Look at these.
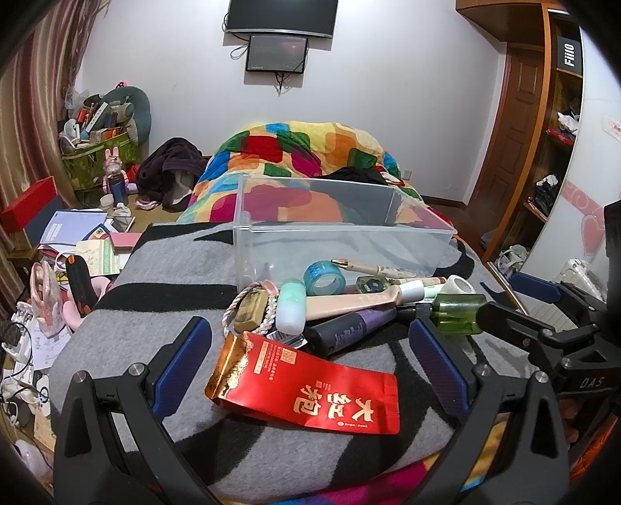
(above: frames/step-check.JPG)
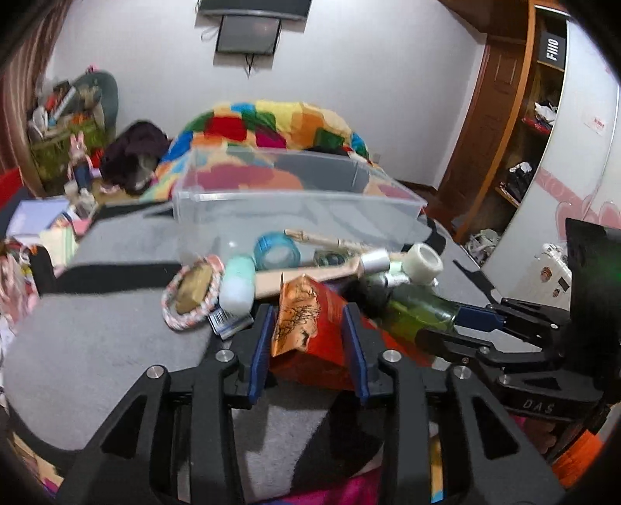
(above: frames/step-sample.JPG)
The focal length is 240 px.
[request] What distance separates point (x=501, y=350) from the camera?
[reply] 18.7cm
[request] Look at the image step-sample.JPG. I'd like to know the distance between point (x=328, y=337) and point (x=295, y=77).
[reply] 182.5cm
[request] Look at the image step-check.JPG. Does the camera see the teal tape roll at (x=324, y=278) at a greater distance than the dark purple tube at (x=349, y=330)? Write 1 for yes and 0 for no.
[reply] 1
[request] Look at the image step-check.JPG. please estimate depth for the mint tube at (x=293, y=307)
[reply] 18.7cm
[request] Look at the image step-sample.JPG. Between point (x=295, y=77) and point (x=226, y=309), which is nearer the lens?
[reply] point (x=226, y=309)
